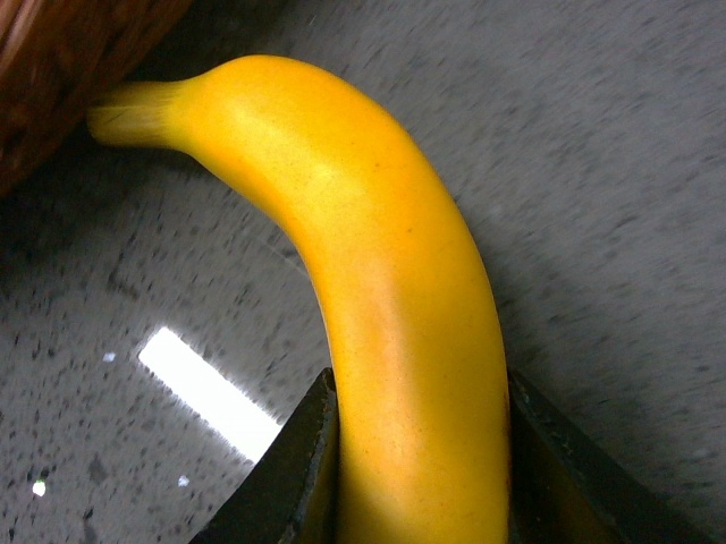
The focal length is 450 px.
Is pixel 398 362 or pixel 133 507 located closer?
pixel 398 362

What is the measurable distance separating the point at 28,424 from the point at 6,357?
0.022 m

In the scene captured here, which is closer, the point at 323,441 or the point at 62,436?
the point at 323,441

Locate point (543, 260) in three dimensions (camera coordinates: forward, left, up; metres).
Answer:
(0.136, -0.055, 0.005)

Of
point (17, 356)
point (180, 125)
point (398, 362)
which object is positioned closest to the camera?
point (398, 362)

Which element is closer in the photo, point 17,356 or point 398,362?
point 398,362

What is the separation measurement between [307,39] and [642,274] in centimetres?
13.5

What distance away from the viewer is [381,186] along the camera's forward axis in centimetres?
8.1

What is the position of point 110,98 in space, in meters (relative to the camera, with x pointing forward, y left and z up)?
(0.123, 0.069, 0.049)

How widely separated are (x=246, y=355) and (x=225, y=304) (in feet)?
0.055

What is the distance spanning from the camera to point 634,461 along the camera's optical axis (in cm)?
12.2

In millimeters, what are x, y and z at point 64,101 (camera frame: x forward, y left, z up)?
(122, 82, 48)

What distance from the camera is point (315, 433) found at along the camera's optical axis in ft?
0.250

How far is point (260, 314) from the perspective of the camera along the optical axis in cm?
13.4

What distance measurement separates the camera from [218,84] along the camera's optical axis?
0.320 ft

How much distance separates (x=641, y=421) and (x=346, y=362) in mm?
95

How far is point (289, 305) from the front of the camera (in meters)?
0.134

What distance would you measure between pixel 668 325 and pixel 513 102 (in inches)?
3.33

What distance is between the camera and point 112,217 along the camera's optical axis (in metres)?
0.142

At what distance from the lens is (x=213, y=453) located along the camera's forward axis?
125 millimetres

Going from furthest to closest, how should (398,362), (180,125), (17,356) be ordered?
(17,356) → (180,125) → (398,362)

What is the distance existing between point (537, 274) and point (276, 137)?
8.8 centimetres

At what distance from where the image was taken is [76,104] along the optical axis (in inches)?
5.10
